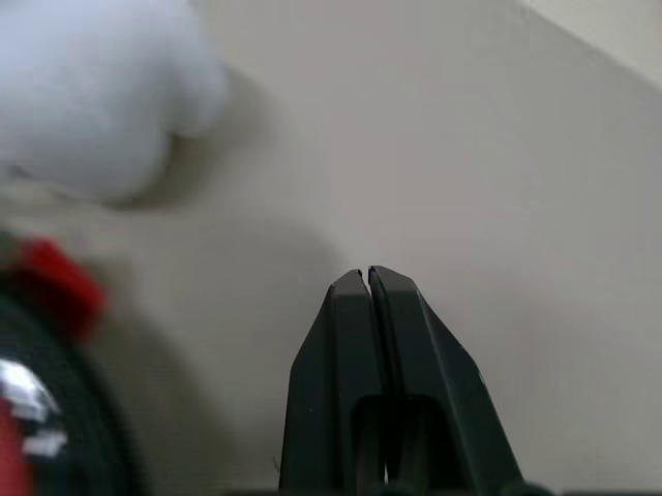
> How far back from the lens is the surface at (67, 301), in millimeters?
99
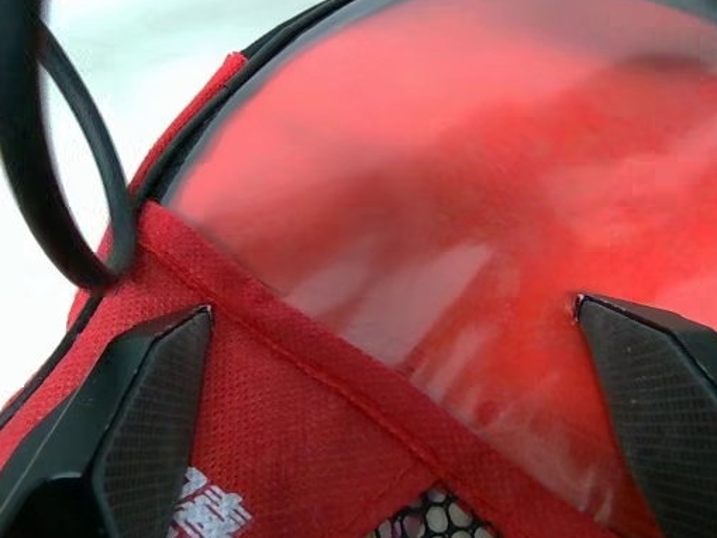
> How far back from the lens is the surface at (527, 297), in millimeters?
103
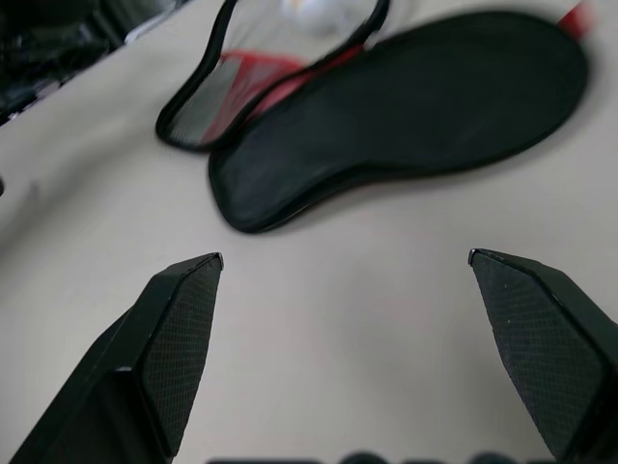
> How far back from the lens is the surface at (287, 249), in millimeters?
221
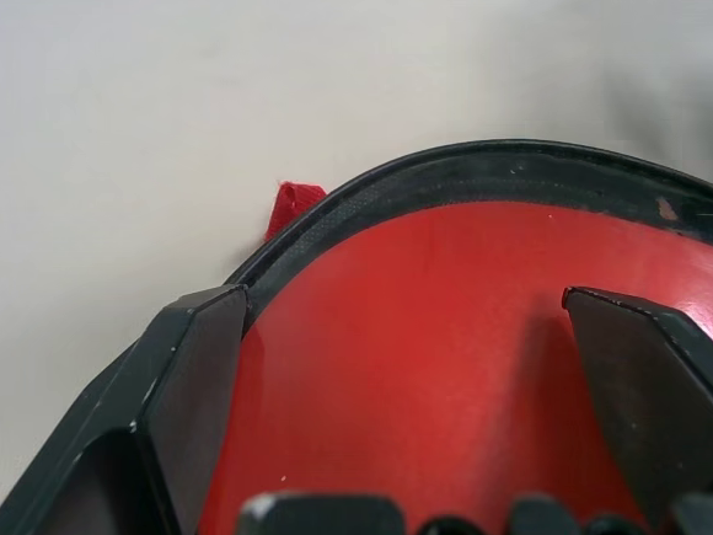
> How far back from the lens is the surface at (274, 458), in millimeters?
93
